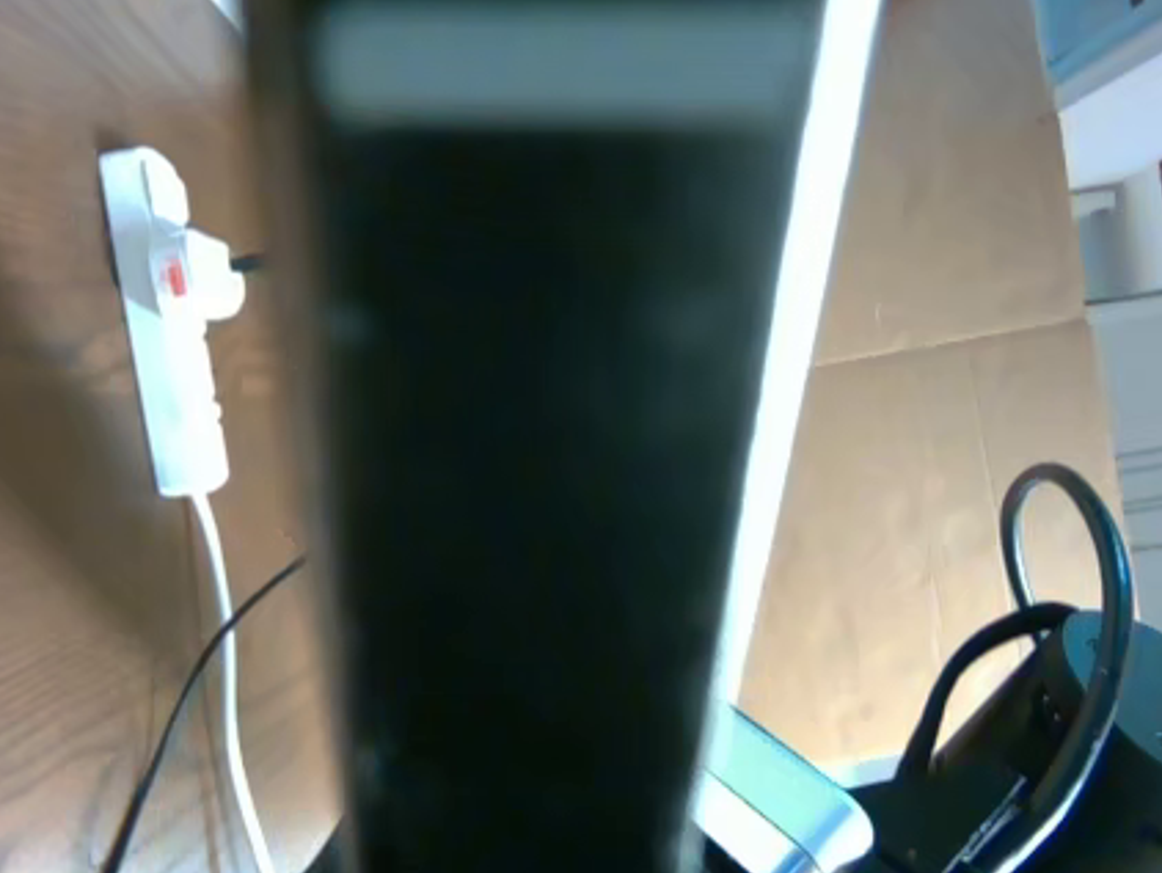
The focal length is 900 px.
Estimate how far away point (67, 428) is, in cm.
44.7
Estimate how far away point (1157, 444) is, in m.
2.956
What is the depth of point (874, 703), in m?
0.923
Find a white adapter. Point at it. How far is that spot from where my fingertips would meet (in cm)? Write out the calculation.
Where the fingertips would meet: at (505, 741), depth ≈ 9.5 cm
White adapter: at (180, 282), depth ≈ 50.6 cm
Forward = object depth - fingertip depth = 50.6 - 9.5 = 41.1 cm
Right of the fingertips ≈ -18.8 cm
Down from the fingertips ≈ -11.4 cm
Total distance = √(forward² + right² + down²) = √(41.1² + (-18.8)² + (-11.4)²) = 46.6 cm
